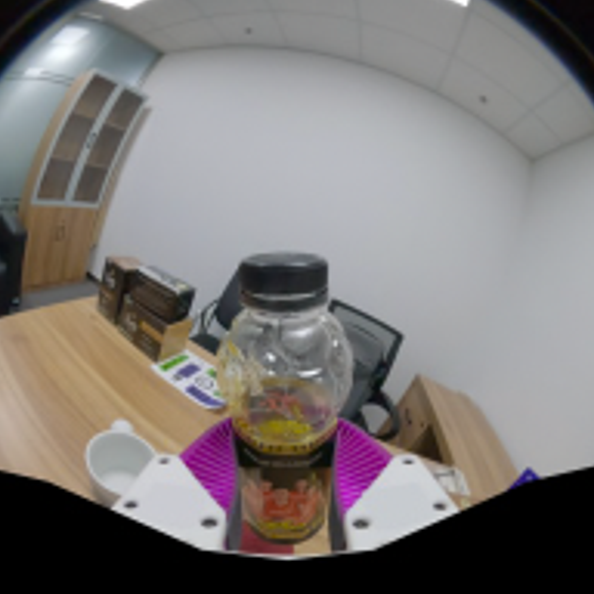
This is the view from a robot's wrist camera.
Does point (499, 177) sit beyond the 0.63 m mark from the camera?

yep

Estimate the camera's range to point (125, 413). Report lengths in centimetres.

34.9 cm

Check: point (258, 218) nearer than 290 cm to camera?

yep

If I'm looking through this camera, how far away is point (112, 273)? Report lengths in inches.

21.2 in

